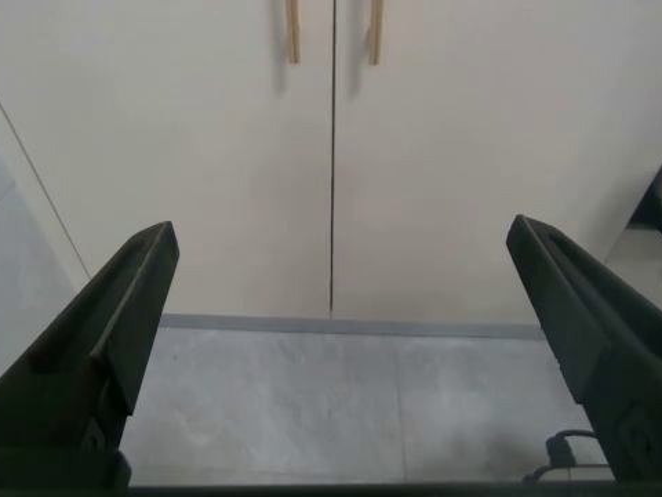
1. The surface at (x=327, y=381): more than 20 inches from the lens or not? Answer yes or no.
yes
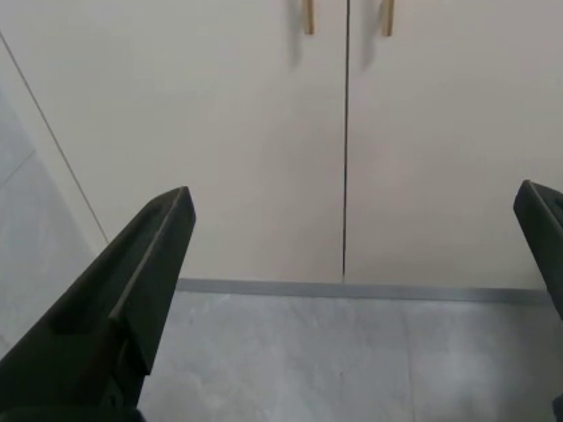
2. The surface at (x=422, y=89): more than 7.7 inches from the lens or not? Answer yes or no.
yes
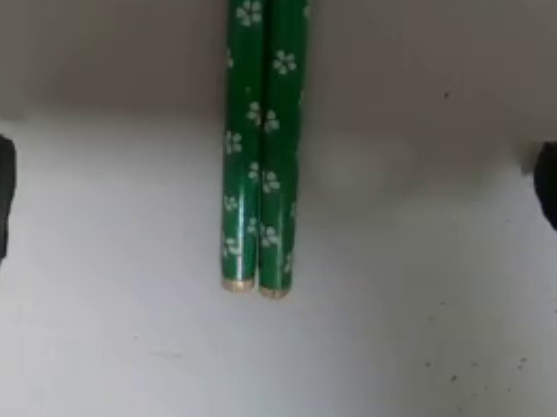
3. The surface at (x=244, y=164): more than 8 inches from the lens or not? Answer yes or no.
no
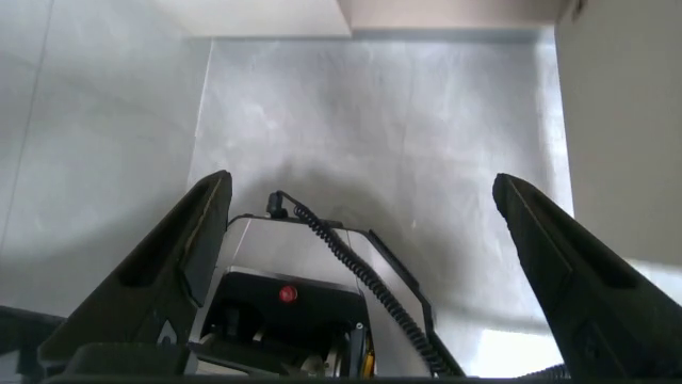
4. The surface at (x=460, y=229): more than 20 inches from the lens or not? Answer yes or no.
yes
